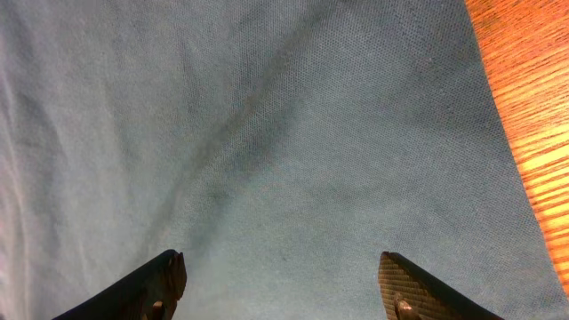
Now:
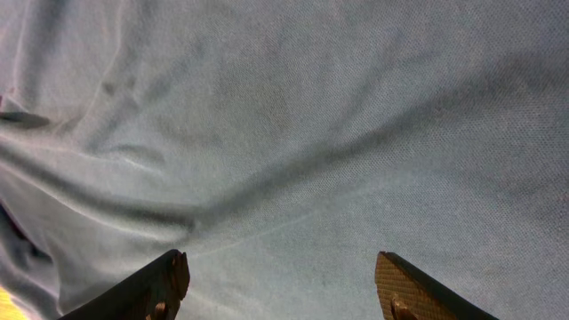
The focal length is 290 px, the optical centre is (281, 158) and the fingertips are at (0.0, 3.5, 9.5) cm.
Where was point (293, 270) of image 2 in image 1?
[255, 256]
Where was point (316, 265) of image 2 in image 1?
[269, 244]
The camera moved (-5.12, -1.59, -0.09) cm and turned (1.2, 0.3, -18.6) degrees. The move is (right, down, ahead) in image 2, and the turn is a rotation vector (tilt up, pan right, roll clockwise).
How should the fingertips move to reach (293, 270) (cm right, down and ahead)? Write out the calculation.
Same point in image 1: (255, 256)
Lens distortion: small
With the camera's turn undone = (255, 256) rotated by (-1.2, -0.3, 18.6) degrees = (222, 249)
Parallax in x = 222 - 293 = -71 px
Pixels from centre = 222 - 281 = -59 px
Depth = (focal length * move right - pixels from centre * move ahead) / parallax = (290 * (-5.12) - (-59) * (-0.09)) / (-71) = (-1484.8 - 5.31) / (-71) = -1490.11 / (-71) = 21.0 cm
Right of the camera = (x - centre x) * depth / focal length = (293 - 281) * 21.0 / 290 = 0.9 cm
Down from the camera = (y - centre y) * depth / focal length = (270 - 158) * 21.0 / 290 = 8.1 cm
Offset = (right, down, depth) - fingertips = (0.9, 8.1, 21.0) - (0.0, 3.5, 9.5) = (0.9, 4.6, 11.5) cm
If I closed now, would that point be between the fingertips? no
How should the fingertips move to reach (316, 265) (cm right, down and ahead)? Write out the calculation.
Same point in image 1: (269, 244)
Lens distortion: small
With the camera's turn undone = (269, 244) rotated by (-1.2, -0.3, 18.6) degrees = (239, 242)
Parallax in x = 239 - 316 = -77 px
Pixels from centre = 239 - 281 = -42 px
Depth = (focal length * move right - pixels from centre * move ahead) / parallax = (290 * (-5.12) - (-42) * (-0.09)) / (-77) = (-1484.8 - 3.78) / (-77) = -1488.58 / (-77) = 19.3 cm
Right of the camera = (x - centre x) * depth / focal length = (316 - 281) * 19.3 / 290 = 2.3 cm
Down from the camera = (y - centre y) * depth / focal length = (265 - 158) * 19.3 / 290 = 7.1 cm
Offset = (right, down, depth) - fingertips = (2.3, 7.1, 19.3) - (0.0, 3.5, 9.5) = (2.3, 3.6, 9.8) cm
If I closed now, would that point be between the fingertips? no
